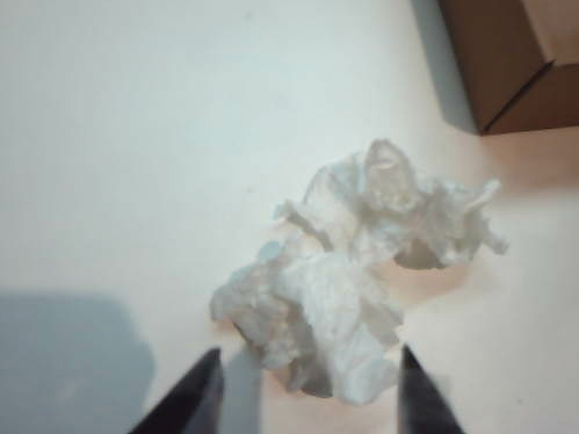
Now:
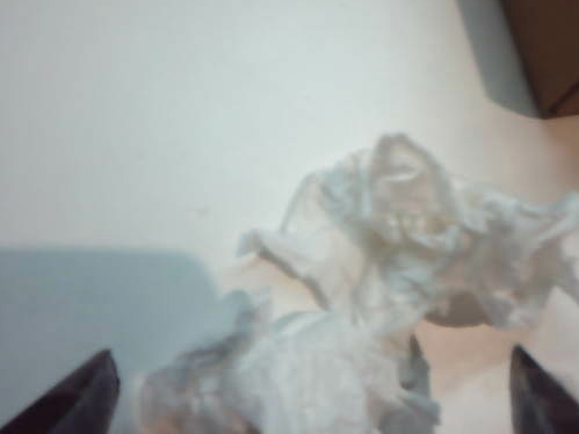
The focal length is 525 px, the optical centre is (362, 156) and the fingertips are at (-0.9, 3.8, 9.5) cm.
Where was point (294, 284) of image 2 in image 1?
[309, 238]
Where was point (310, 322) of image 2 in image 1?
[324, 256]
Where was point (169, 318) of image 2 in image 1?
[228, 257]
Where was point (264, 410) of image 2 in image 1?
[302, 294]
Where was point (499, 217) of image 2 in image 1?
[444, 194]
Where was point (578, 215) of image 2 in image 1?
[491, 192]
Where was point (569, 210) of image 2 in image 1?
[486, 189]
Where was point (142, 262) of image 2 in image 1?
[210, 221]
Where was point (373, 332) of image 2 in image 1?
[362, 265]
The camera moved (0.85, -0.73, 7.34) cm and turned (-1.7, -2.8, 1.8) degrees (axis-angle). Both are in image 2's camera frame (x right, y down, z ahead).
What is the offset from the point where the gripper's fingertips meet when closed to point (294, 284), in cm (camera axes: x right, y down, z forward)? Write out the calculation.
In image 1: (309, 238)
Lens distortion: small
Corrected for the turn = (309, 238) rotated by (1.7, 2.8, -1.8) degrees = (337, 223)
Shift in y = 223 − 284 = -61 px
Pixels from centre = 223 − 156 = 67 px
Depth = (focal length × move down − pixels from centre × move ahead) / shift = (525 × (-0.73) − 67 × 7.34) / (-61) = (-383.25 − 491.78) / (-61) = -875.03 / (-61) = 14.3 cm
Right of the camera = (x − centre x) × depth / focal length = (294 − 362) × 14.3 / 525 = -1.9 cm
Down from the camera = (y − centre y) × depth / focal length = (284 − 156) × 14.3 / 525 = 3.5 cm
Offset = (right, down, depth) − fingertips = (-1.9, 3.5, 14.3) − (-0.9, 3.8, 9.5) = (-1.0, -0.3, 4.8) cm
Would the fingertips close on that exact spot? no
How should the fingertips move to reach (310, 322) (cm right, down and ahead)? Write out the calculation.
In image 1: (324, 256)
Lens distortion: small
Corrected for the turn = (324, 256) rotated by (1.7, 2.8, -1.8) degrees = (353, 240)
Shift in y = 240 − 322 = -82 px
Pixels from centre = 240 − 156 = 84 px
Depth = (focal length × move down − pixels from centre × move ahead) / shift = (525 × (-0.73) − 84 × 7.34) / (-82) = (-383.25 − 616.56) / (-82) = -999.81 / (-82) = 12.2 cm
Right of the camera = (x − centre x) × depth / focal length = (310 − 362) × 12.2 / 525 = -1.2 cm
Down from the camera = (y − centre y) × depth / focal length = (322 − 156) × 12.2 / 525 = 3.9 cm
Offset = (right, down, depth) − fingertips = (-1.2, 3.9, 12.2) − (-0.9, 3.8, 9.5) = (-0.3, 0.1, 2.7) cm
Would the fingertips close on that exact spot? no
